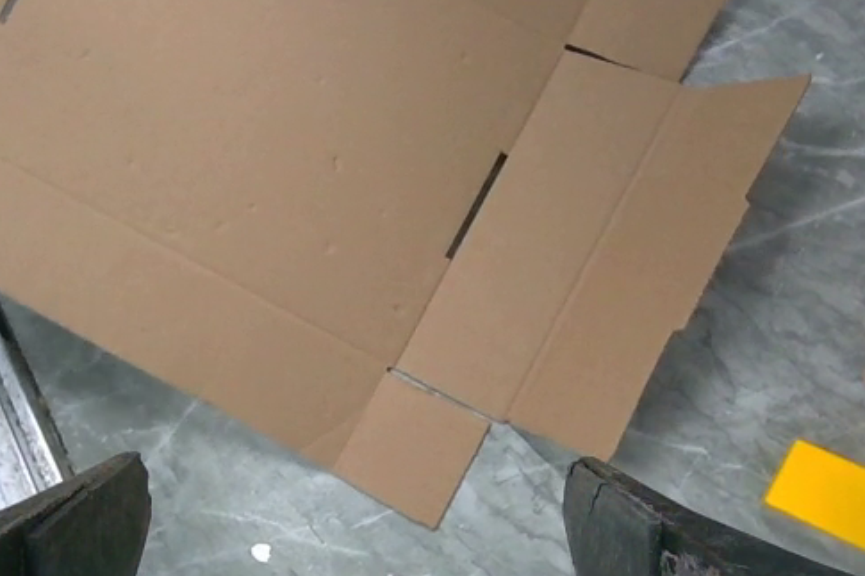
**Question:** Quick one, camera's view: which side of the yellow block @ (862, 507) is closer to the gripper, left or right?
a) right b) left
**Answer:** b) left

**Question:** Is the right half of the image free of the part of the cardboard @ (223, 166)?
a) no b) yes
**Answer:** b) yes

